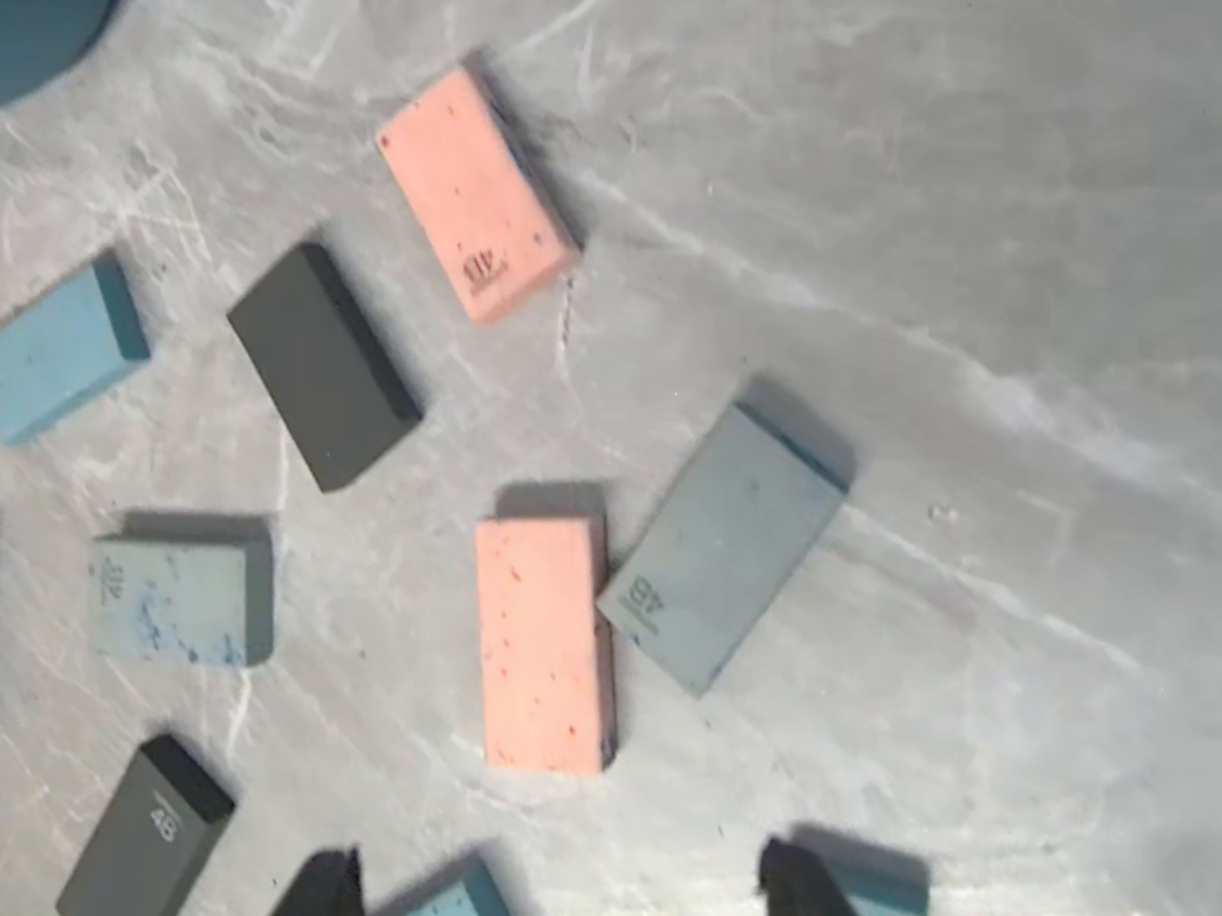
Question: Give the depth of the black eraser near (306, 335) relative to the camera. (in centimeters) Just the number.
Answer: 22.9

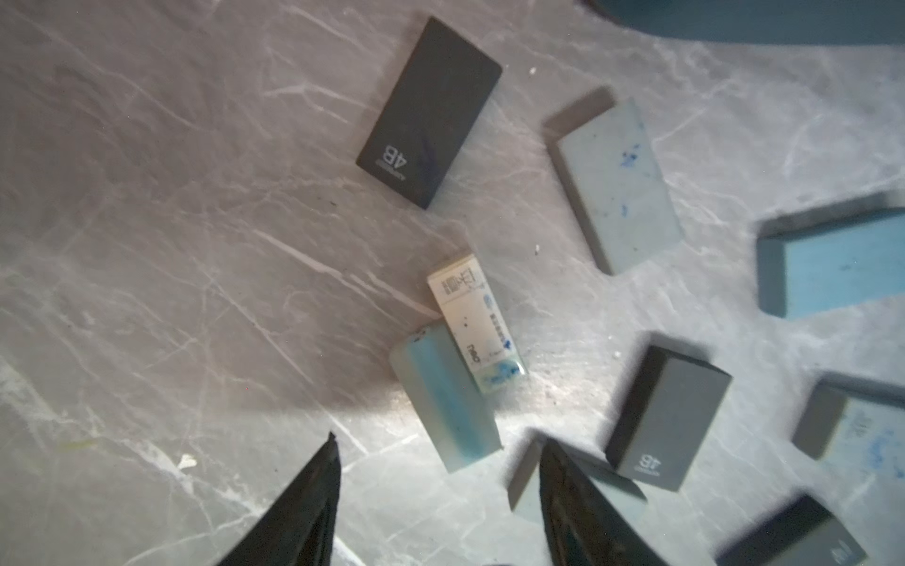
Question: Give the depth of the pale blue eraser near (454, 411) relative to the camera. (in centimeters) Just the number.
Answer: 10.5

